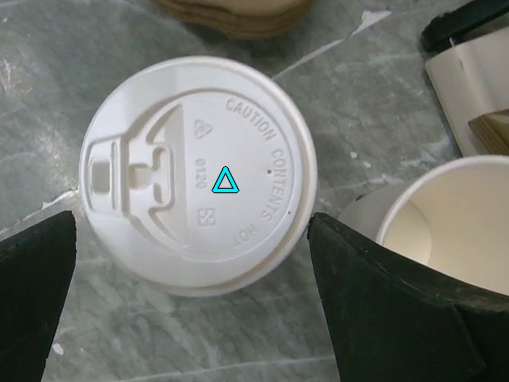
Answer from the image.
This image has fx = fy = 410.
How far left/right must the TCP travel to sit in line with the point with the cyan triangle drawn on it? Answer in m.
0.012 meters right

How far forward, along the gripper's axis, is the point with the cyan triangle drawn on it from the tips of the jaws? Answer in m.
0.009 meters

